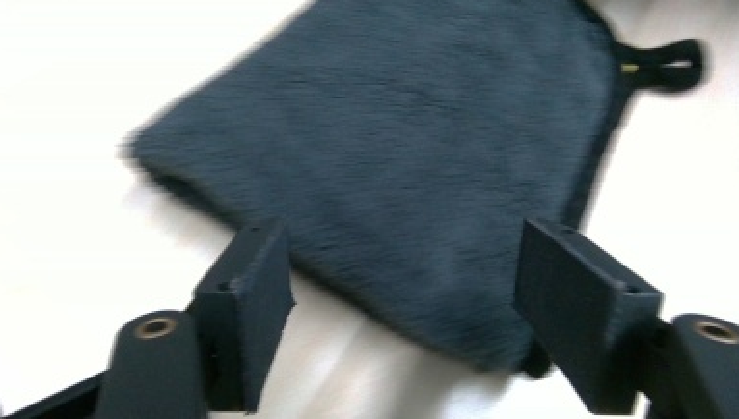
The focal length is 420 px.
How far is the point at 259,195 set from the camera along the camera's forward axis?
0.449ft

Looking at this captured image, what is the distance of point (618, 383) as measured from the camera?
7.0 centimetres

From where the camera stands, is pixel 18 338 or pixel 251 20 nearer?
pixel 18 338

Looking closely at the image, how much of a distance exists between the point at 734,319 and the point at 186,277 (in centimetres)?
19.6

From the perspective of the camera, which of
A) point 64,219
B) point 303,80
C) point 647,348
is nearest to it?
point 647,348

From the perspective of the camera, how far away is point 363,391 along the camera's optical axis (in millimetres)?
129

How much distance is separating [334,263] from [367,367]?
37 mm

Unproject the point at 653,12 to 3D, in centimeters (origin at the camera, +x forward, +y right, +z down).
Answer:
(24.7, 16.6, -11.5)

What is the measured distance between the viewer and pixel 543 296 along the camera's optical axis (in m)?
0.087

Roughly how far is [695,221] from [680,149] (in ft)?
0.128

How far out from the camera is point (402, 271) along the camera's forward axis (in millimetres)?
128

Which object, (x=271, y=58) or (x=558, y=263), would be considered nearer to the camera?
(x=558, y=263)

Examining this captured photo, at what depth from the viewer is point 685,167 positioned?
0.186 m

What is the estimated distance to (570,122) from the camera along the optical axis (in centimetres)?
19.0

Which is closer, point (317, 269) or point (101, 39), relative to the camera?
point (317, 269)

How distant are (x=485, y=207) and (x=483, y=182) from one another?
0.51 inches

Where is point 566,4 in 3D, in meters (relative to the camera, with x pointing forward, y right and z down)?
(0.236, 0.110, -0.115)

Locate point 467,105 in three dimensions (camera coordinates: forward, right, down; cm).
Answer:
(18.4, 4.3, -4.5)

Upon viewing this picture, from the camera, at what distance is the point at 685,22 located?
0.797 ft

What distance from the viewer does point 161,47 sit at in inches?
8.01

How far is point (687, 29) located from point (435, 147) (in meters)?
0.187

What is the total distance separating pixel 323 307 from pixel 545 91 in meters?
0.143

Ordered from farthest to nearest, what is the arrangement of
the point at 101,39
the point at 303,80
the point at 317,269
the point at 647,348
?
the point at 101,39 > the point at 303,80 > the point at 317,269 > the point at 647,348
